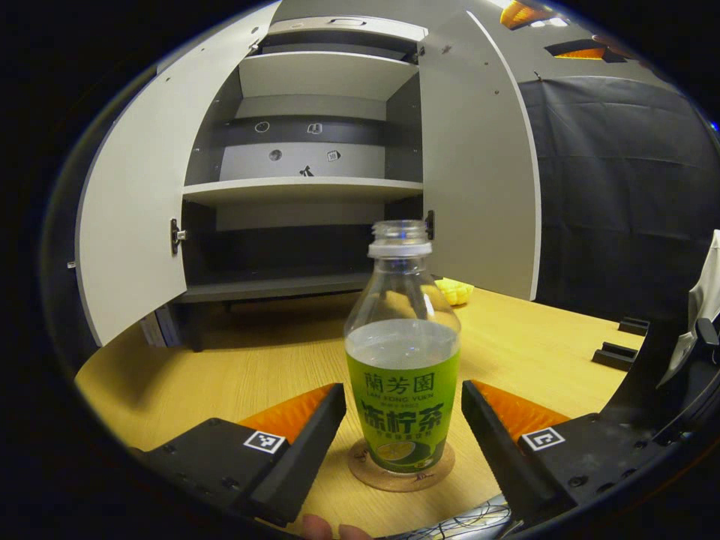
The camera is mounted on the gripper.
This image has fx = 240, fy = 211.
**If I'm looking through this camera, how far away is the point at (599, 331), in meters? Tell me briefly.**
The camera depth at the point at (599, 331) is 0.322 m.

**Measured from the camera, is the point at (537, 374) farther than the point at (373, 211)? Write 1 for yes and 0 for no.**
0

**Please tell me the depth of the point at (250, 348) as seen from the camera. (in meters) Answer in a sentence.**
The range from the camera to the point at (250, 348) is 0.401 m.

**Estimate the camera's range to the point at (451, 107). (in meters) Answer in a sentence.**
The range from the camera to the point at (451, 107) is 0.311 m.

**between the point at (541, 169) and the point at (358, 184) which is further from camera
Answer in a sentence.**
Of the point at (541, 169) and the point at (358, 184), the one with the larger depth is the point at (541, 169).

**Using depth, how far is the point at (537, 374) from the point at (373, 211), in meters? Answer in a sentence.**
Measured point to point, the point at (537, 374) and the point at (373, 211) are 0.594 m apart.

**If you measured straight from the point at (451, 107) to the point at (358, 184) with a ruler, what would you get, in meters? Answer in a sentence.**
The point at (451, 107) and the point at (358, 184) sit about 0.238 m from each other.

